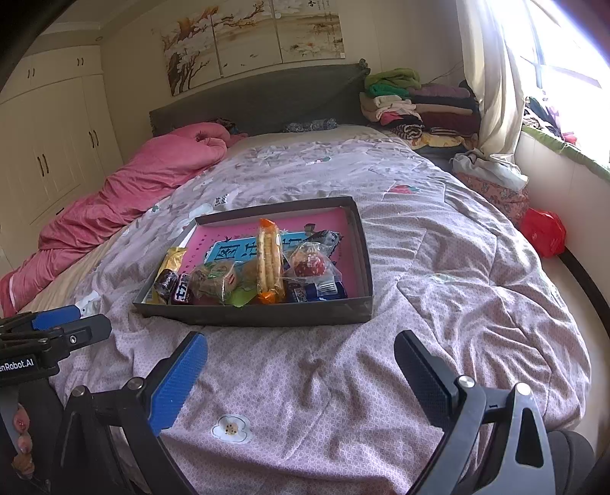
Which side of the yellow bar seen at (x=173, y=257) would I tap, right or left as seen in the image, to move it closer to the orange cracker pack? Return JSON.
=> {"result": "left"}
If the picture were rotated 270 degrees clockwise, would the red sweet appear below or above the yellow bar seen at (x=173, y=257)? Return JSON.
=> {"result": "above"}
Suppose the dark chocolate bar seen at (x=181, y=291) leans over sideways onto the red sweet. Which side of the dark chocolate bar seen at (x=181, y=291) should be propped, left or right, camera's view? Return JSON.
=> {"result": "right"}
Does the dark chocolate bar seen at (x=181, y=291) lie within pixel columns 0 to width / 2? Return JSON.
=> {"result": "yes"}
